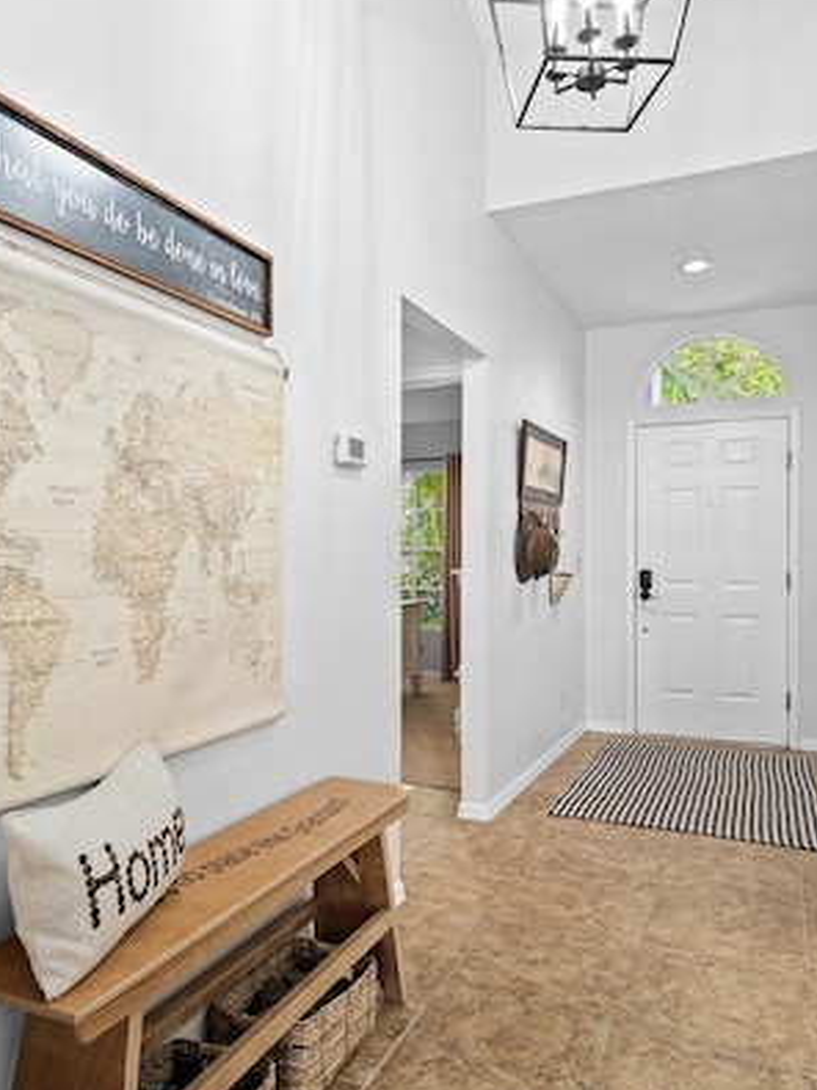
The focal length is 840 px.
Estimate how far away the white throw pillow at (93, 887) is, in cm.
124.7
